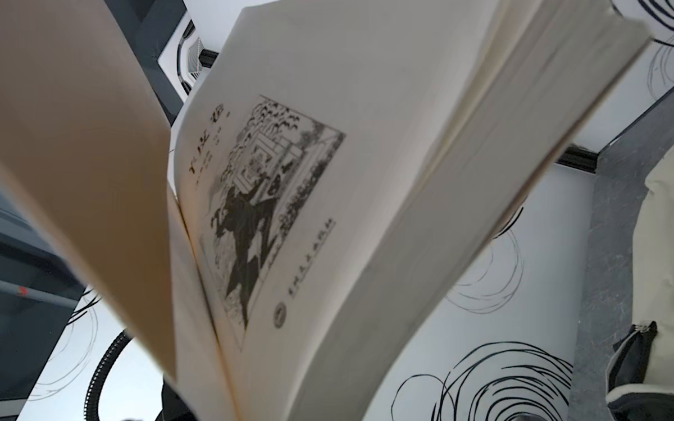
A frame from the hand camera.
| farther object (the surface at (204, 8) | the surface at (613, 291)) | surface at (204, 8) |
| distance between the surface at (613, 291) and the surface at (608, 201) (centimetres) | 17 |
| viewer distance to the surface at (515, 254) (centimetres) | 78 |
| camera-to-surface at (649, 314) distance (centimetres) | 47 |
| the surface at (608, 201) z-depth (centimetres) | 69 |
